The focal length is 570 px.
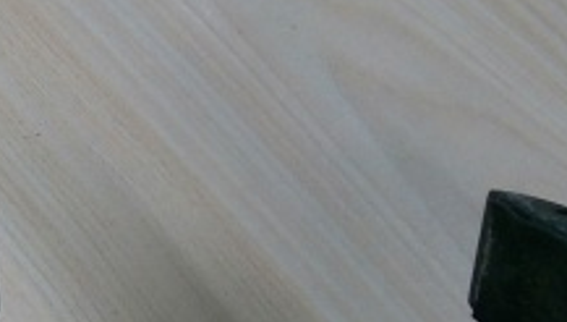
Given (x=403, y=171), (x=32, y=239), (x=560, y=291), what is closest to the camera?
(x=560, y=291)

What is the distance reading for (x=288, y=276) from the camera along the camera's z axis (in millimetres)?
154

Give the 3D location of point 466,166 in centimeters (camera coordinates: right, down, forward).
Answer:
(5.0, 0.2, 17.1)

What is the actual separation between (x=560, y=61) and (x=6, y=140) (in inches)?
6.44

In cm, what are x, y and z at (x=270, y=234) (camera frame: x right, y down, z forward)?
(-0.4, 2.0, 15.6)

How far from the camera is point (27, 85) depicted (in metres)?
0.16

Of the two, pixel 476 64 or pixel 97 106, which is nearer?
pixel 97 106

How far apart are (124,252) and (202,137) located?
3.9 centimetres

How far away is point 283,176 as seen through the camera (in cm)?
16.1

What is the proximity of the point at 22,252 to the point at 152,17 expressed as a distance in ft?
0.26

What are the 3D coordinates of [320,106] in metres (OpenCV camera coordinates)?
(0.010, -0.016, 0.169)

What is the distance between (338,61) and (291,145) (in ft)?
0.10

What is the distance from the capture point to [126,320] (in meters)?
0.14

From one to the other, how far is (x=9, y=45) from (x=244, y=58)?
2.76 inches

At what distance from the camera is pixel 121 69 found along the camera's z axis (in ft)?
0.53

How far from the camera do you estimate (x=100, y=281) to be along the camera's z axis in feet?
0.47

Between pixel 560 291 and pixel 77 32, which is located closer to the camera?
pixel 560 291

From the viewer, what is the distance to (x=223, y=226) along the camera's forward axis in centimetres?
15.4

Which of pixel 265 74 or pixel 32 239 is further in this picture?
pixel 265 74

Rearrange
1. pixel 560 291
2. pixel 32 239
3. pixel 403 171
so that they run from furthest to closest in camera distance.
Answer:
pixel 403 171, pixel 32 239, pixel 560 291

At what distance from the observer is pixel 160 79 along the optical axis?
163 mm

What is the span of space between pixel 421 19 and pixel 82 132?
0.350 ft

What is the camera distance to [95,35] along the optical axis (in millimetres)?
164
